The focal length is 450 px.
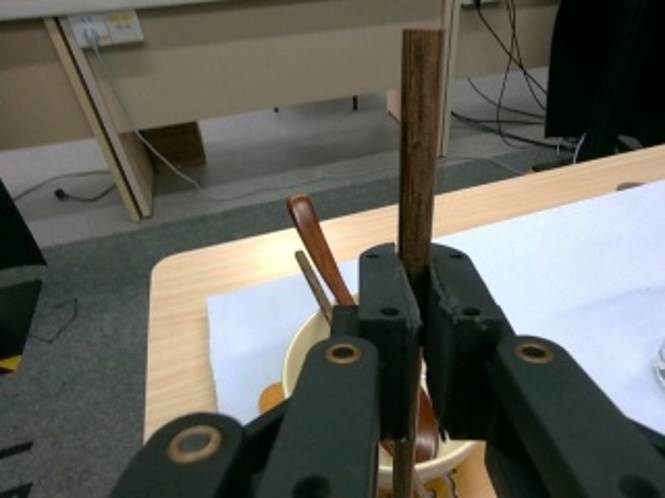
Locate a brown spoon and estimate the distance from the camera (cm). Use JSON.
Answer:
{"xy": [312, 243], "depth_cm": 29.4}

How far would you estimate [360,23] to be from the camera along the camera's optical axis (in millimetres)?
1479

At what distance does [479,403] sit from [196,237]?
5.188 ft

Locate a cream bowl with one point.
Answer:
[298,351]

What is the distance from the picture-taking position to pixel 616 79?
1384 millimetres

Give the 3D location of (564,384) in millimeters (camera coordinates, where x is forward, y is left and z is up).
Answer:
(60, -32, -19)

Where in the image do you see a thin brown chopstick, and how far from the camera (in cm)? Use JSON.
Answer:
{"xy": [416, 156], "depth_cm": 9.1}

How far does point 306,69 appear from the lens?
1533 mm

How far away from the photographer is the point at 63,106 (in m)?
1.43

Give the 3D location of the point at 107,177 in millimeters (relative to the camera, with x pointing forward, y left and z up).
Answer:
(1963, 934, 299)

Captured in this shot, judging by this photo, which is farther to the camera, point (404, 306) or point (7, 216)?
point (7, 216)

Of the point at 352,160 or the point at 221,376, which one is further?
the point at 352,160

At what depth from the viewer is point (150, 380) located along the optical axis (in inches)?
14.37

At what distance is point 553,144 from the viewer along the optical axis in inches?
75.19

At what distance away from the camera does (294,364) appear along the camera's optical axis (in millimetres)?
264

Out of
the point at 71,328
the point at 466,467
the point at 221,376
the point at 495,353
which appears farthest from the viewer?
the point at 71,328

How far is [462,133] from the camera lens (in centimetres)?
205.5

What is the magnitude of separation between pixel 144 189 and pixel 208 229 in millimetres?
310

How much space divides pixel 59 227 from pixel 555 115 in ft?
6.04

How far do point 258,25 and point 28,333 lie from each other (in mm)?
1101
